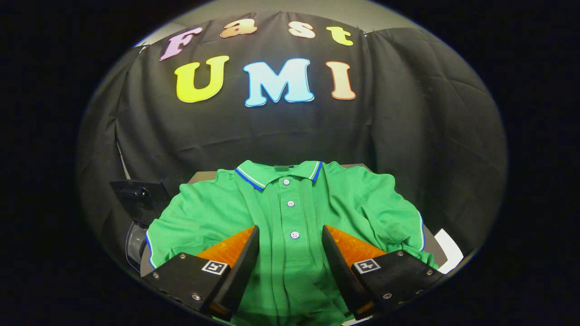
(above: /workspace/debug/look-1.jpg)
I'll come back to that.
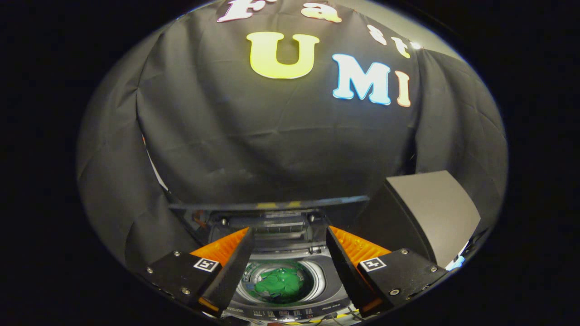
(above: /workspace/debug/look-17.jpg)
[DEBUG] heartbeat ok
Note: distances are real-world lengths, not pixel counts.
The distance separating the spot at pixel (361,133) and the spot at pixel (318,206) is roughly 68.5 cm.
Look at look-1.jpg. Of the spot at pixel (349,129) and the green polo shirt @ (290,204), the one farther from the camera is the spot at pixel (349,129).
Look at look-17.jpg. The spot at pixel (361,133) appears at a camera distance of 74.5 cm.
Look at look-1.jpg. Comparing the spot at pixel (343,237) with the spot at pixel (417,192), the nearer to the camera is the spot at pixel (343,237).
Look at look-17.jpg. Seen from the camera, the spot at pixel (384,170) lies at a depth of 95.9 cm.
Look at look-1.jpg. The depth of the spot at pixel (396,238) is 12.2 cm.
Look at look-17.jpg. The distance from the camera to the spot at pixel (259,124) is 58.8 cm.
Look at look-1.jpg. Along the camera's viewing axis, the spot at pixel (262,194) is 21.1 cm out.
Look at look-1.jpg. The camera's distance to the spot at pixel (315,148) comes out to 82.4 cm.
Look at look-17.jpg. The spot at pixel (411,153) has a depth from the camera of 89.1 cm.
